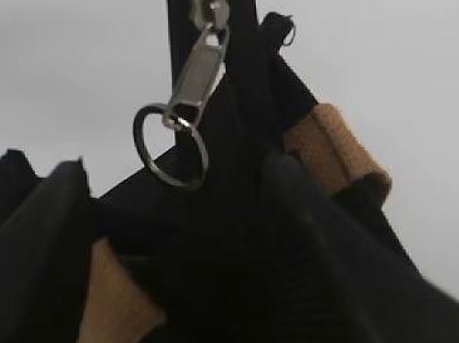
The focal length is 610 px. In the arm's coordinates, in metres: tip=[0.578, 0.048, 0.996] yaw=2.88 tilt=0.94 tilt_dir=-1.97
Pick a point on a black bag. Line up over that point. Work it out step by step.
Black bag: at (272, 287)
Where the gripper would land: (147, 255)
Error right in the picture ≈ 0.017 m
Error up in the picture ≈ -0.015 m
Picture right, in the arm's axes = (cos(yaw), sin(yaw)) = (cos(2.88), sin(2.88)) = (-0.966, 0.259)
Picture up, in the arm's axes = (-sin(yaw), cos(yaw)) = (-0.259, -0.966)
Move = error right × picture right + error up × picture up = 0.017 × (-0.966, 0.259) + (-0.015) × (-0.259, -0.966) = (-0.013, 0.019) m
Target = tip + move = (0.578, 0.048) + (-0.013, 0.019) = (0.565, 0.067) m
Distance to move = √((-0.013)² + 0.019²) = 0.023 m
Lined up already (within 0.02 m)? 0.023 ≥ 0.02, so no
